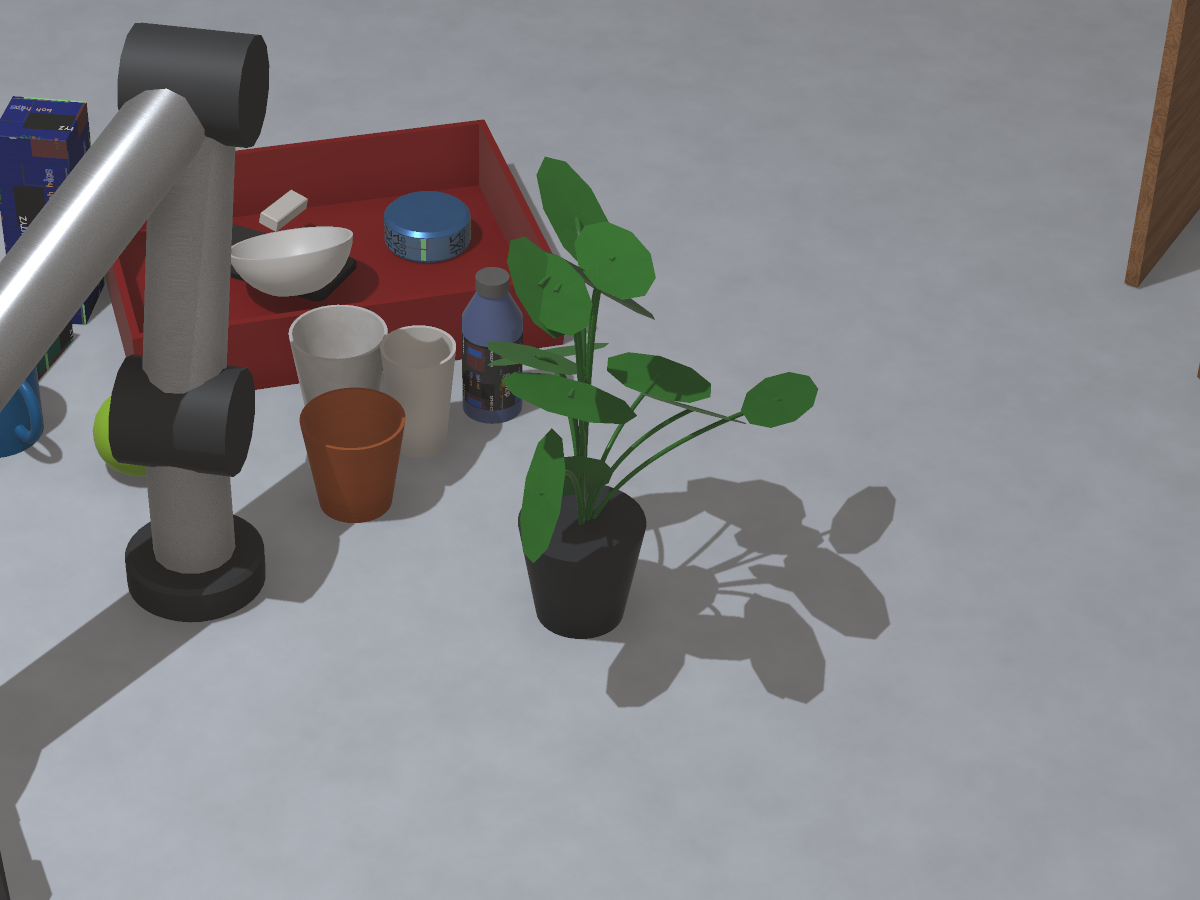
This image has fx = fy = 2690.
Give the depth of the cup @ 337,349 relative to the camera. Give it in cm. about 243 centimetres
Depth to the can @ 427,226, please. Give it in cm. about 263 centimetres
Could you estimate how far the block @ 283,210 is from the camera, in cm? about 261 centimetres
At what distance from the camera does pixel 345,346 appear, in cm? about 243 centimetres
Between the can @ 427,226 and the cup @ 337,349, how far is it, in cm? about 24 centimetres
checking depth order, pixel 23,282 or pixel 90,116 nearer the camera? pixel 23,282
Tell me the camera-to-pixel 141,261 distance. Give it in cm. about 263 centimetres
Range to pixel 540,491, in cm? about 205 centimetres
